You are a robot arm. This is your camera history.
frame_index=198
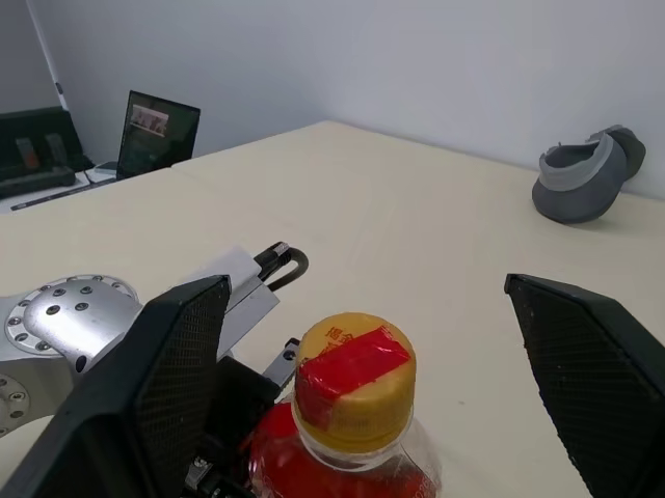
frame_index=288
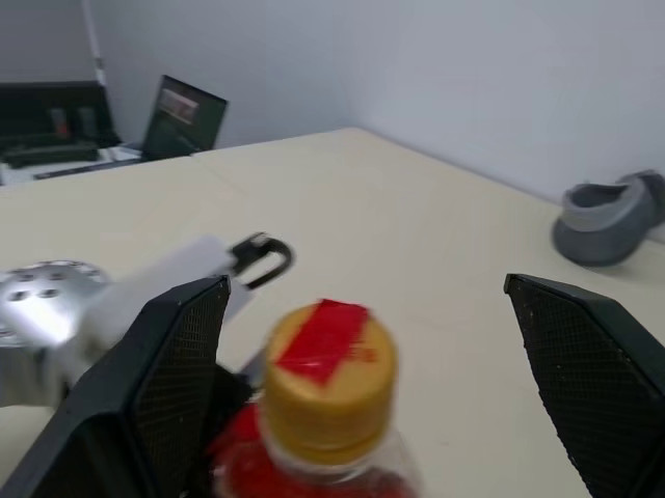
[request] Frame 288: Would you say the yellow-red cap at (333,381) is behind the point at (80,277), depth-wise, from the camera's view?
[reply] No.
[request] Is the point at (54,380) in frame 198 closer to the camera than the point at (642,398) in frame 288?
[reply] No.
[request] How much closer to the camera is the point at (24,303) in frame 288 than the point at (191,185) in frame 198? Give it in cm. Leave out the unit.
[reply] 45.6
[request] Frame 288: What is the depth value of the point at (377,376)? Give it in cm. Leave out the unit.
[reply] 8.5
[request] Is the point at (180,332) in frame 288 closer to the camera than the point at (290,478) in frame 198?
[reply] Yes.
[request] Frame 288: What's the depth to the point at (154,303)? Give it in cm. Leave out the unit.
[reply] 7.7
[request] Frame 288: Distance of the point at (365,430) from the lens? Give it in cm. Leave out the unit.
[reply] 8.4
